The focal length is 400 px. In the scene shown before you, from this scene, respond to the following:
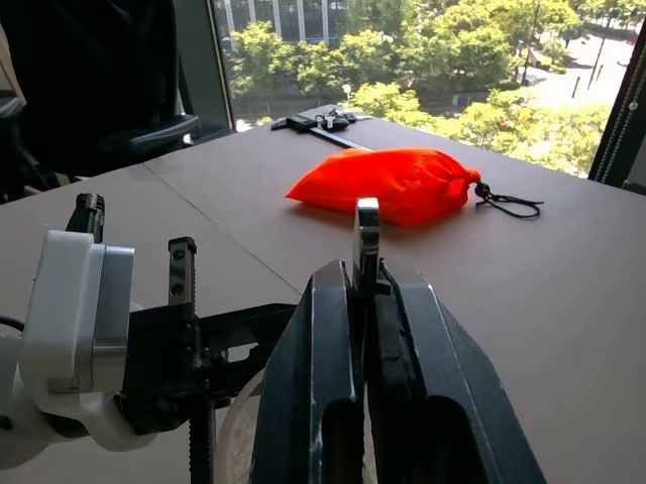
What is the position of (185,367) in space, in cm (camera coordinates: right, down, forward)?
(-4.6, 4.3, 13.8)

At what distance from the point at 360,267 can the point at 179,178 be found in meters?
0.59

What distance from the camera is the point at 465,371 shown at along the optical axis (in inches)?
2.40

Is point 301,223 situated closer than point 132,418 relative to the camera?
No

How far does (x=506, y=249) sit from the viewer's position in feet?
1.34

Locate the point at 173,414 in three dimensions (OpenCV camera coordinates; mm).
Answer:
(-52, 62, 143)

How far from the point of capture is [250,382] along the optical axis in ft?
0.49

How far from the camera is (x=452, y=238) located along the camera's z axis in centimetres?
43.0

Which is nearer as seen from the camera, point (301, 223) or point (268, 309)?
point (268, 309)

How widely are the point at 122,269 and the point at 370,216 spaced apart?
0.09 meters

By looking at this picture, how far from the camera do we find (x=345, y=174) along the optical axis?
479 millimetres

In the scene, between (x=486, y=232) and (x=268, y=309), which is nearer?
(x=268, y=309)

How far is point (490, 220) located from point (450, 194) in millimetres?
53

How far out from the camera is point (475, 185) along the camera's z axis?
526mm

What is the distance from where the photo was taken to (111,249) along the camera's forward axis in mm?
129

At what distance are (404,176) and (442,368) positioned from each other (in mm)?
423

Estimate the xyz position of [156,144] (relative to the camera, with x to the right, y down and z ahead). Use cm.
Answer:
(-34.1, -21.1, 84.4)

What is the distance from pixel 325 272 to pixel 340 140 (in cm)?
64.8

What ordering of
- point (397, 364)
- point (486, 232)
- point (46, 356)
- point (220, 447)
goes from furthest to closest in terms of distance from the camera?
1. point (486, 232)
2. point (220, 447)
3. point (46, 356)
4. point (397, 364)

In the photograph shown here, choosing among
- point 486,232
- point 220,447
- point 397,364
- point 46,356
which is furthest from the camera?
point 486,232

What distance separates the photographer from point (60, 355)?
0.11m

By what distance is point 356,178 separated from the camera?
0.47 meters

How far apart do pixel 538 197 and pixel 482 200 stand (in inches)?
2.83
